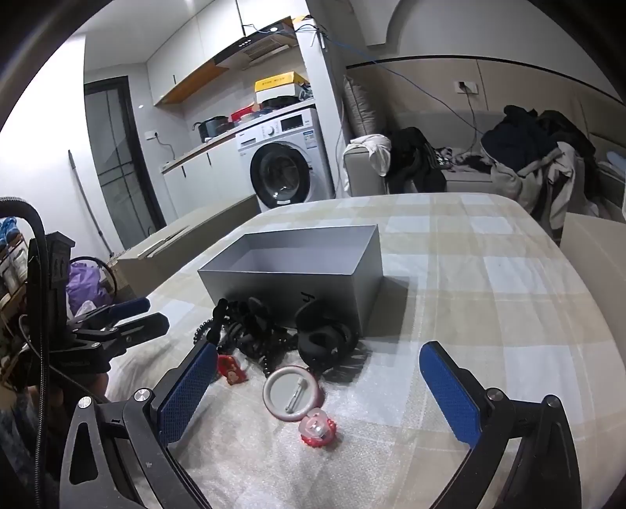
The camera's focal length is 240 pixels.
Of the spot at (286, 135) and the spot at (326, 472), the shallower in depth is the spot at (326, 472).
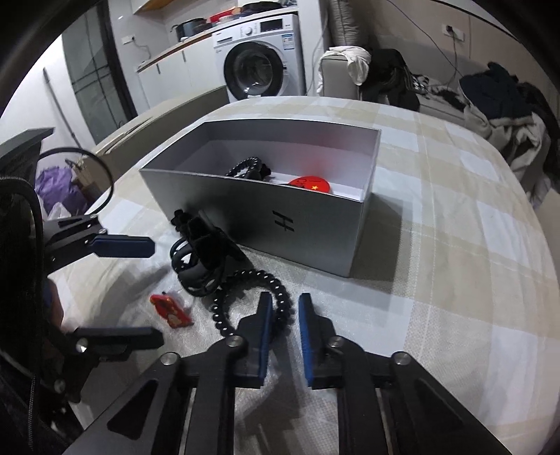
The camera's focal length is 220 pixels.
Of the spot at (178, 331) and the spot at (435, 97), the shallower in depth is the spot at (178, 331).
